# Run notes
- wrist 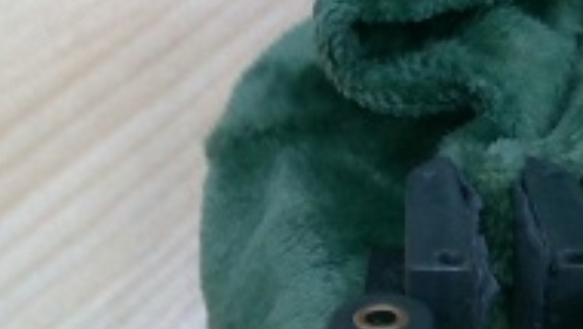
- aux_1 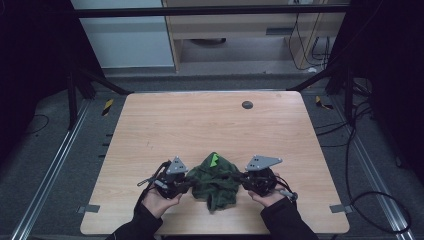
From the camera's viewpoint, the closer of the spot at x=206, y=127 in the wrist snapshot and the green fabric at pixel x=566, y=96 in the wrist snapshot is the green fabric at pixel x=566, y=96 in the wrist snapshot.
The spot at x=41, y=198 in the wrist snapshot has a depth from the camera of 7.5 in.
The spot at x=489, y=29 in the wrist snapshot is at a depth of 4.3 in.
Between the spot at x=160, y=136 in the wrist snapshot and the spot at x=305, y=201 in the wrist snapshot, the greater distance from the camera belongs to the spot at x=160, y=136 in the wrist snapshot.
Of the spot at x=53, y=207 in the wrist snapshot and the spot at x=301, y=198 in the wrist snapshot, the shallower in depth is the spot at x=301, y=198 in the wrist snapshot.
